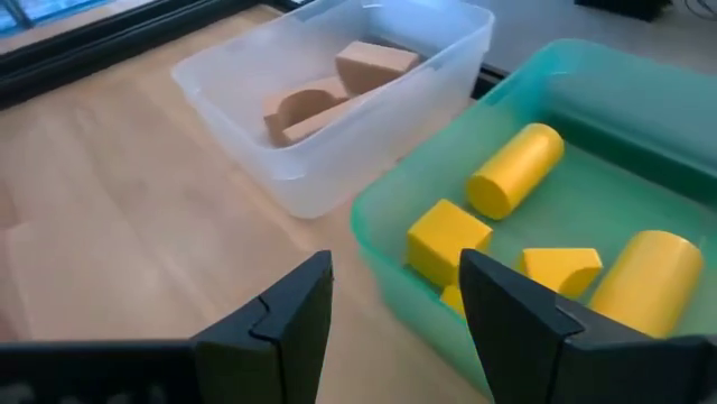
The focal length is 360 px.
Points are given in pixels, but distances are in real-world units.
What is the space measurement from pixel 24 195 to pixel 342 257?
0.244 metres

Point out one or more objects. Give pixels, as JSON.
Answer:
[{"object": "translucent green plastic bin", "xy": [385, 242]}, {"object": "clear plastic bin", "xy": [335, 118]}]

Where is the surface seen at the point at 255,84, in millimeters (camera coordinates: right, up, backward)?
(-81, 88, -270)

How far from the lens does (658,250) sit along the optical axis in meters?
0.160

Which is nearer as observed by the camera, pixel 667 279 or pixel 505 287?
pixel 505 287

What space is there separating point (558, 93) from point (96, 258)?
308 mm

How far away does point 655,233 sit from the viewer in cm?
16.7

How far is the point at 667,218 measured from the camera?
205 millimetres

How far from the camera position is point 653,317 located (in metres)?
0.142

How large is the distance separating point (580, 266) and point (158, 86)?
37.5 centimetres

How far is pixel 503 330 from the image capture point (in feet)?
0.256

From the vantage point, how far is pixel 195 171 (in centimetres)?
26.6

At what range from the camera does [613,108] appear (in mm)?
217

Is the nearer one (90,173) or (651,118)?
(651,118)

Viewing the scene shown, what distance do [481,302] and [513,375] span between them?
1.8 cm

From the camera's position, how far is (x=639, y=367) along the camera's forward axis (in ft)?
0.147

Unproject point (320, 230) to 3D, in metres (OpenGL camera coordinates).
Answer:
(-0.027, -0.016, -0.223)

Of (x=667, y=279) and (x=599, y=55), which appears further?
(x=599, y=55)
